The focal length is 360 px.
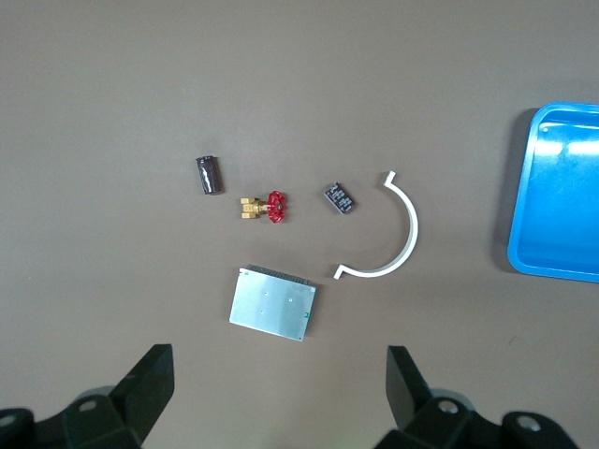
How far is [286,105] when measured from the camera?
0.599 meters

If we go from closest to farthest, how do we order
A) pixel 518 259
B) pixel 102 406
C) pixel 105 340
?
pixel 102 406, pixel 518 259, pixel 105 340

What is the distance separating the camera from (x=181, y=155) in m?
0.626

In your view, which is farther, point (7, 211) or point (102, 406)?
point (7, 211)

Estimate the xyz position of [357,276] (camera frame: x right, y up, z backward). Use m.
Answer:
(0.095, -0.082, -0.623)

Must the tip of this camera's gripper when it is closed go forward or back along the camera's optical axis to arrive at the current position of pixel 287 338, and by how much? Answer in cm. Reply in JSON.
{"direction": "forward", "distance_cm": 44.6}

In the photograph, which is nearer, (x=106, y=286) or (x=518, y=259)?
(x=518, y=259)

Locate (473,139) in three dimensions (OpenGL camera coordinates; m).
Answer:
(0.274, 0.142, -0.579)

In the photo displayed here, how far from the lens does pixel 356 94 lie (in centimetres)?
58.7

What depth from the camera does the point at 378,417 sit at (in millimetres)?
650

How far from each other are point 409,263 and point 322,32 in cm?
40.4

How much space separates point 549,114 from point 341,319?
1.511ft

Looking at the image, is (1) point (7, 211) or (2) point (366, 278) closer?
(2) point (366, 278)

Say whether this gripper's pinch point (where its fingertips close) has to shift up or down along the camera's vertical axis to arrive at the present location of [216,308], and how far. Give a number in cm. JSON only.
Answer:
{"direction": "down", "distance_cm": 8.2}

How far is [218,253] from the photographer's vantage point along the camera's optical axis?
64.1 centimetres

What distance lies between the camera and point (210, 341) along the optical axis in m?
0.663

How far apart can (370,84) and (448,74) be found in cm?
12.4

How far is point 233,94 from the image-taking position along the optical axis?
60.5cm

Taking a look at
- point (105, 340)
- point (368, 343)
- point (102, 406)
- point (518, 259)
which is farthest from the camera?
point (105, 340)

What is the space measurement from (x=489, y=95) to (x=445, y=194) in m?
0.167

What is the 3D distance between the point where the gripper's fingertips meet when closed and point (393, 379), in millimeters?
52

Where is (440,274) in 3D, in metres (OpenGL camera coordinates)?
(0.232, -0.078, -0.609)

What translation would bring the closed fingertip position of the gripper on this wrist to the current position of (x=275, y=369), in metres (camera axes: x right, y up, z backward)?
(-0.039, -0.193, -0.493)

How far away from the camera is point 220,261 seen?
643 millimetres

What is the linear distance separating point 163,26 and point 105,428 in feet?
2.179

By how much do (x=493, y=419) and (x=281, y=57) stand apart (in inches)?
28.27

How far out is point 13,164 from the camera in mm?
655
